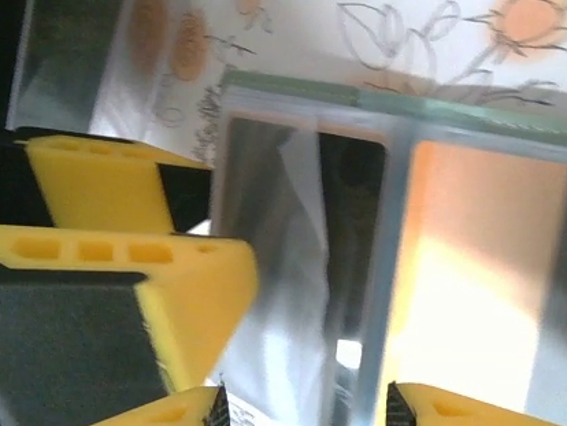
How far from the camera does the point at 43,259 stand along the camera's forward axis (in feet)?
0.361

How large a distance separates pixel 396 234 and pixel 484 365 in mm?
37

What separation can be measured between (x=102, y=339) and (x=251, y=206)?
0.213ft

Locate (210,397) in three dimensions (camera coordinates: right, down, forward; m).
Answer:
(-0.011, 0.029, 0.083)

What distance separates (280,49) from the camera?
17.6 cm

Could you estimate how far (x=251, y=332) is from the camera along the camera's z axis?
17.2 cm

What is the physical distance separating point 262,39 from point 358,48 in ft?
0.146

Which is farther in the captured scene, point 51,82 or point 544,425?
point 51,82

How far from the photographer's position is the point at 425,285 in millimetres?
137

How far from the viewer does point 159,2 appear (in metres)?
0.233

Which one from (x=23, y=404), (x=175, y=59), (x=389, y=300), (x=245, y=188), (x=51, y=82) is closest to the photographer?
(x=23, y=404)

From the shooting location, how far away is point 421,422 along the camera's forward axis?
74mm

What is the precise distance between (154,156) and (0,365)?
9.5cm

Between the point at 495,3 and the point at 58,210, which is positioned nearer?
the point at 495,3

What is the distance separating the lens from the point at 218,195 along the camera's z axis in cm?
17.0

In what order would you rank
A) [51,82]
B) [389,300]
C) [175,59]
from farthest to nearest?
[175,59], [51,82], [389,300]

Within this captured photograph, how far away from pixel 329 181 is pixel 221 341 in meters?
0.048

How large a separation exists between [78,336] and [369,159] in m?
0.076

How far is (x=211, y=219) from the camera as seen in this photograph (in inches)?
6.78

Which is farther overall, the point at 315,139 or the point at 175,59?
the point at 175,59

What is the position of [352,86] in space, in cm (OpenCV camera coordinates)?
(2.0, -3.6, 15.2)

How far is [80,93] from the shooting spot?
0.696 feet

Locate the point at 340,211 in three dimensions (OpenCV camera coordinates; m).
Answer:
(0.015, 0.000, 0.139)
